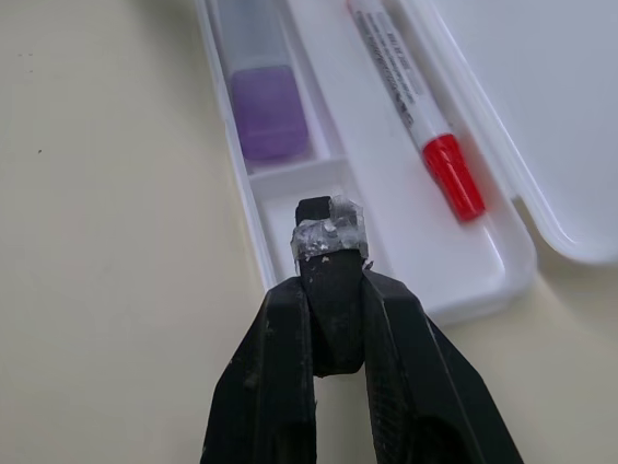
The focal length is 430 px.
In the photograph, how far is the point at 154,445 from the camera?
123 mm

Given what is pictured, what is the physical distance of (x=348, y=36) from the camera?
193 mm

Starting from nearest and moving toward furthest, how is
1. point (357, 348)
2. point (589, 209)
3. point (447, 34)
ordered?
point (357, 348) < point (589, 209) < point (447, 34)

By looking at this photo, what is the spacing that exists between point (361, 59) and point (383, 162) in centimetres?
5.2

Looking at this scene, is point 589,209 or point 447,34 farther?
point 447,34

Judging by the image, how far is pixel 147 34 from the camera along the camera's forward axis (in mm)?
196

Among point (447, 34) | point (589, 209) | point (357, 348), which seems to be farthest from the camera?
point (447, 34)

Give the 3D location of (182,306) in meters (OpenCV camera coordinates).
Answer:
(-0.042, 0.025, 0.141)

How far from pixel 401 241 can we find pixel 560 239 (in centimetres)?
4.9

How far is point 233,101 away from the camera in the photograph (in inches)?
6.65

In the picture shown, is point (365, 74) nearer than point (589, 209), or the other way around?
point (589, 209)

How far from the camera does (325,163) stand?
165 millimetres

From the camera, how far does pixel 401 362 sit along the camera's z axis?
2.62 inches

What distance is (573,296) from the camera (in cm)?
15.1

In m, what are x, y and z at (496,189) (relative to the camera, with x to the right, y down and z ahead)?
(0.066, -0.015, 0.155)

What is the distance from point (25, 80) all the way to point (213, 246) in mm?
118

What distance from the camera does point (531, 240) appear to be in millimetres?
151

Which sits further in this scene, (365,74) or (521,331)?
(365,74)

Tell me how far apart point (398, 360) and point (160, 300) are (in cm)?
9.8

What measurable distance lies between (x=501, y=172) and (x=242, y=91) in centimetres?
10.0

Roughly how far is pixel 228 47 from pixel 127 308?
0.12 metres

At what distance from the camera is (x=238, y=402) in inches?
2.54

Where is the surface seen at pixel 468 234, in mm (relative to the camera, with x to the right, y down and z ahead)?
(56, 1, 155)
